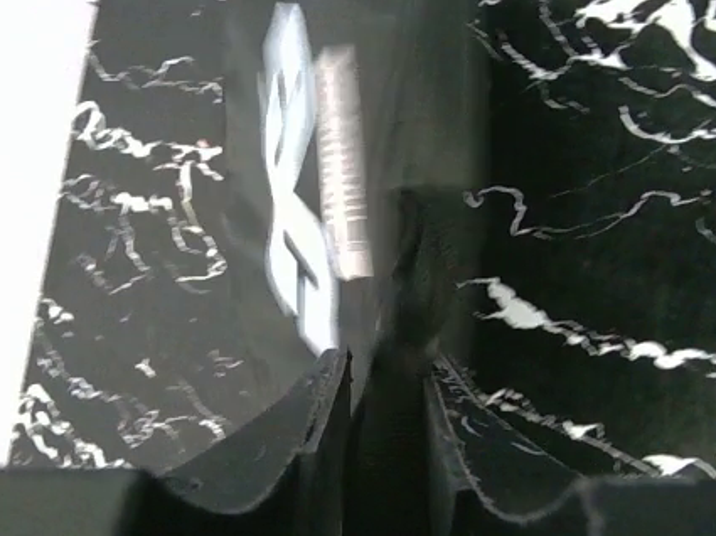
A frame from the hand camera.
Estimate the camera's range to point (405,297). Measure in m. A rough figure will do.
0.11
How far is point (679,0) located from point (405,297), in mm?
191
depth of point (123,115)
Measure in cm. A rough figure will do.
42
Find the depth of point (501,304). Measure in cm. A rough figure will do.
27
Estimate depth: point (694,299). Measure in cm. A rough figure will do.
22
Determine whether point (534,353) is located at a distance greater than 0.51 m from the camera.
No
